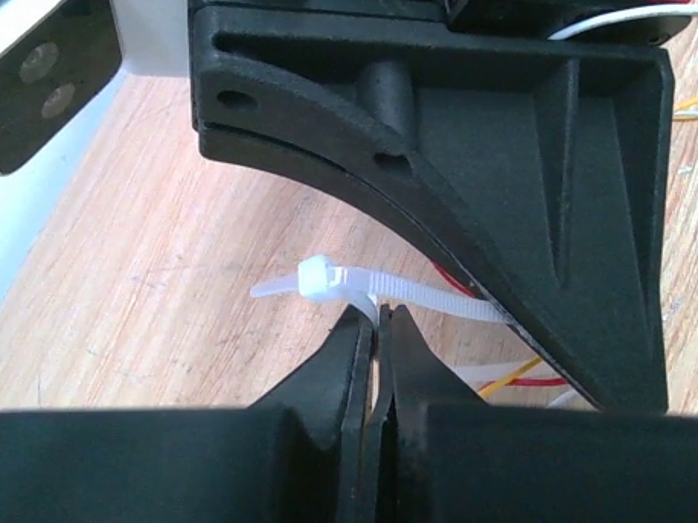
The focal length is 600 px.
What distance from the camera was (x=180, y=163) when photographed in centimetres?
47.9

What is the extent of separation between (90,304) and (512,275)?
1.373 feet

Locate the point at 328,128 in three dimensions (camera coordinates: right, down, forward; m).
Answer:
(-0.004, -0.026, 0.116)

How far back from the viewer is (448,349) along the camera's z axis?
24.9cm

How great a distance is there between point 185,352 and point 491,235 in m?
0.279

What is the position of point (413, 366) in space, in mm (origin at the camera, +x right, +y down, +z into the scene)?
(11, 17, 98)

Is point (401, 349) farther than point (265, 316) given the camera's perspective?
No

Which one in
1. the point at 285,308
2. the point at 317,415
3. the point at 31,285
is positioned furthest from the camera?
the point at 31,285

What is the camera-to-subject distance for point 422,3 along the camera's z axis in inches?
4.59

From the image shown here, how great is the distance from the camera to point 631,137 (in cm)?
13.3

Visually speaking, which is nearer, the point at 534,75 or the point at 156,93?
the point at 534,75

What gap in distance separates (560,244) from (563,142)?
22mm

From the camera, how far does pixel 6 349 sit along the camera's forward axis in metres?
0.528

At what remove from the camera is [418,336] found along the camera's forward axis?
0.116 m

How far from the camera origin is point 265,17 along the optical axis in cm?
10.7

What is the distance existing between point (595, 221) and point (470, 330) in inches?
4.76

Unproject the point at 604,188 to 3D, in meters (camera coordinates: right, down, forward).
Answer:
(0.059, -0.017, 0.134)

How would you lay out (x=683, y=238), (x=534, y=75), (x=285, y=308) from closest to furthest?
(x=534, y=75) < (x=683, y=238) < (x=285, y=308)

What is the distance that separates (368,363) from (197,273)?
31.2cm

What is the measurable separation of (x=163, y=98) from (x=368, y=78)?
490 millimetres

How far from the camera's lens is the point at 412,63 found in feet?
0.388

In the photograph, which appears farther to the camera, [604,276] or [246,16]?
[604,276]

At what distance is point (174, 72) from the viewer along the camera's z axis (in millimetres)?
151
